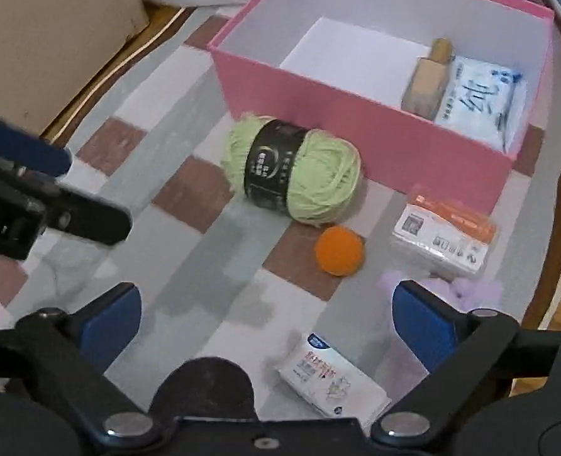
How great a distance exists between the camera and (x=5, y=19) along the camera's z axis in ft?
1.31

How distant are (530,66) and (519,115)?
59 millimetres

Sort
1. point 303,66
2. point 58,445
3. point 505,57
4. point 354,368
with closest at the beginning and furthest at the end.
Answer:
1. point 58,445
2. point 354,368
3. point 505,57
4. point 303,66

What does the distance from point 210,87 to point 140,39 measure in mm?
155

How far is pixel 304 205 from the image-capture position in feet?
1.22

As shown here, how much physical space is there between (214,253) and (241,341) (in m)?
0.08

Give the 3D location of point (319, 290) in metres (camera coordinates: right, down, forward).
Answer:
(0.032, 0.051, 0.387)

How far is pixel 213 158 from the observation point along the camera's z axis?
46.4 centimetres

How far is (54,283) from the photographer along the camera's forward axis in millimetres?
416

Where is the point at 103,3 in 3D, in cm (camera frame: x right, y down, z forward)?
(-21.7, -27.3, 50.5)

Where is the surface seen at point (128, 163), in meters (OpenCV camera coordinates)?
(-0.157, -0.065, 0.471)

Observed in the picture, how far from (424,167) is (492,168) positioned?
59 mm

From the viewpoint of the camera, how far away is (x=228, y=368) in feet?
1.18

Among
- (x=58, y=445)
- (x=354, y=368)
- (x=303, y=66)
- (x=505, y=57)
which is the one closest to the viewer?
(x=58, y=445)

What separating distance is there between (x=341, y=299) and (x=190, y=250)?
0.459 feet

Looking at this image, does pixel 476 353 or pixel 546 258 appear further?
pixel 546 258

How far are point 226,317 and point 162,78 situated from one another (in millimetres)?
301

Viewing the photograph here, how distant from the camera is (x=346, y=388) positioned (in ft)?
1.12

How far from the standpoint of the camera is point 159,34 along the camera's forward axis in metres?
0.57

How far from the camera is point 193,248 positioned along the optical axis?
1.370 ft

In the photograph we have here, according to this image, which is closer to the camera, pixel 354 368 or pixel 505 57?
pixel 354 368

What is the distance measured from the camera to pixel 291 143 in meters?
0.37
